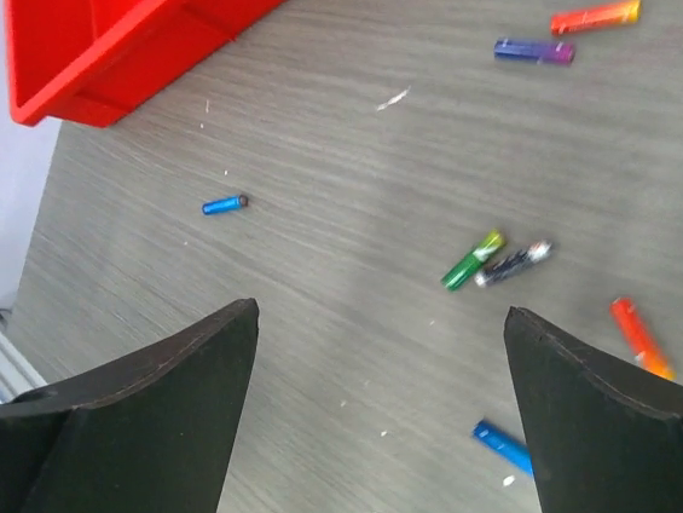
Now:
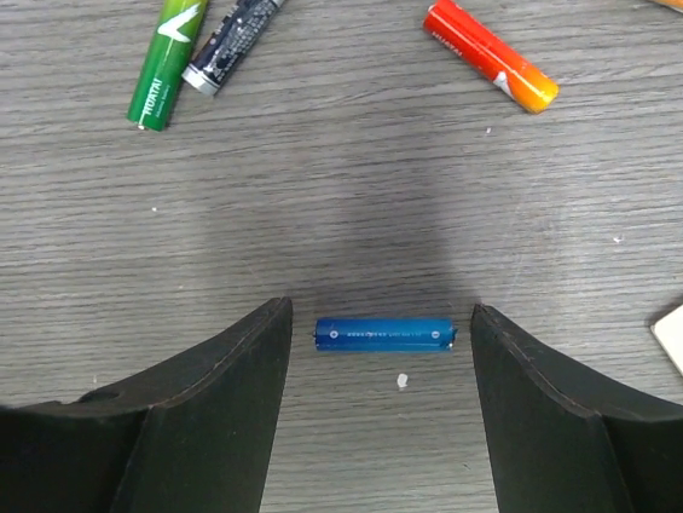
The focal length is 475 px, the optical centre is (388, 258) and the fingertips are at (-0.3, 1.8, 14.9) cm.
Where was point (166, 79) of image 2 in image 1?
[466, 274]
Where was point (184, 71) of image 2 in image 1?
[476, 274]
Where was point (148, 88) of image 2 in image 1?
[456, 274]
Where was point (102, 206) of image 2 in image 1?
[411, 309]
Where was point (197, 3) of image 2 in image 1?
[498, 244]
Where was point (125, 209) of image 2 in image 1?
[419, 316]
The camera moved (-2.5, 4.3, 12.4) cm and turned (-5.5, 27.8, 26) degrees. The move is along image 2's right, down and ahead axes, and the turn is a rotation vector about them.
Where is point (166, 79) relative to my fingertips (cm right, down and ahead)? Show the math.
In image 1: (466, 274)
Lens distortion: small
Corrected for the turn = (466, 274) rotated by (5.5, -27.8, -26) degrees = (226, 245)
Shift in y = 245 - 79 = 166 px
Pixels from centre = 245 - 258 = -13 px
Depth = (focal length × move down - pixels from centre × move ahead) / shift = (475 × 4.3 - (-13) × 12.4) / 166 = (2042.5 - (-161.2)) / 166 = 2203.7 / 166 = 13.3 cm
Right of the camera = (x - centre x) × depth / focal length = (166 - 388) × 13.3 / 475 = -6.2 cm
Down from the camera = (y - centre y) × depth / focal length = (79 - 258) × 13.3 / 475 = -5.0 cm
From the fingertips = (right, down, depth) - fingertips = (-6.2, -5.0, 13.3) - (-0.3, 1.8, 14.9) = (-5.9, -6.8, -1.6) cm
Between the fingers? no
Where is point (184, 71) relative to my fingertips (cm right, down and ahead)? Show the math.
In image 1: (476, 274)
Lens distortion: small
Corrected for the turn = (476, 274) rotated by (5.5, -27.8, -26) degrees = (235, 241)
Shift in y = 241 - 71 = 170 px
Pixels from centre = 241 - 258 = -17 px
Depth = (focal length × move down - pixels from centre × move ahead) / shift = (475 × 4.3 - (-17) × 12.4) / 170 = (2042.5 - (-210.8)) / 170 = 2253.3 / 170 = 13.3 cm
Right of the camera = (x - centre x) × depth / focal length = (184 - 388) × 13.3 / 475 = -5.7 cm
Down from the camera = (y - centre y) × depth / focal length = (71 - 258) × 13.3 / 475 = -5.2 cm
From the fingertips = (right, down, depth) - fingertips = (-5.7, -5.2, 13.3) - (-0.3, 1.8, 14.9) = (-5.4, -7.0, -1.6) cm
Between the fingers? no
